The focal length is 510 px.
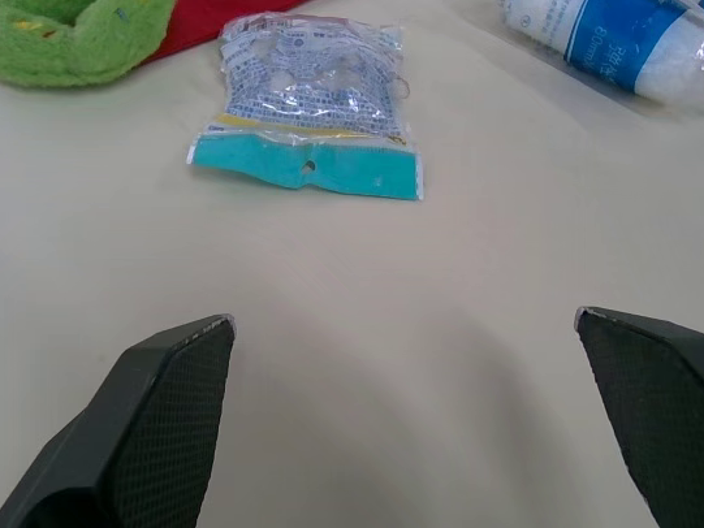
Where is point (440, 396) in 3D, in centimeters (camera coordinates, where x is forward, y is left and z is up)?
(12.1, -2.1, -3.2)

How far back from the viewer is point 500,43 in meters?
0.22

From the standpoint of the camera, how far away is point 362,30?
21.0 centimetres

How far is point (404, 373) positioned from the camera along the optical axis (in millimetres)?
124

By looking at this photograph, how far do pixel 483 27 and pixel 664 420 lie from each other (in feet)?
0.66

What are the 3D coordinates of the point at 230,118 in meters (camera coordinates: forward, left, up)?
(0.172, 0.040, 0.048)

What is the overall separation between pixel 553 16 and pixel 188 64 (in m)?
0.15

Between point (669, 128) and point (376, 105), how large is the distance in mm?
117

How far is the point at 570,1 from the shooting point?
0.20 m

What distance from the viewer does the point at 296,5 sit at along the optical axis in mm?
225

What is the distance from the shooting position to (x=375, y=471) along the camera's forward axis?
10.9 centimetres

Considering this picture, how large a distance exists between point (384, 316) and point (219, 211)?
5.8cm

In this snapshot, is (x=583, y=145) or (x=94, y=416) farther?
(x=583, y=145)

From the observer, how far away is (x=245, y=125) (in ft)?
0.55

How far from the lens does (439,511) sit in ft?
0.35

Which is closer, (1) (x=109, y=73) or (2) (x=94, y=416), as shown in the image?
(2) (x=94, y=416)

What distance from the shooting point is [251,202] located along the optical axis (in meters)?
0.15

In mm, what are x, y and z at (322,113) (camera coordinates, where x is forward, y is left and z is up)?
(178, 10, 52)

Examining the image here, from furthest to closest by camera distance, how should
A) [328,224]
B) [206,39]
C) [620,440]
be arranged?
[206,39] > [328,224] > [620,440]

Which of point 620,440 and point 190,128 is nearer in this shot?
point 620,440

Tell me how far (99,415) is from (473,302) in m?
0.10

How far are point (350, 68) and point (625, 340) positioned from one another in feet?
0.48

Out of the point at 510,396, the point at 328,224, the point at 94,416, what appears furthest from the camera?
the point at 328,224
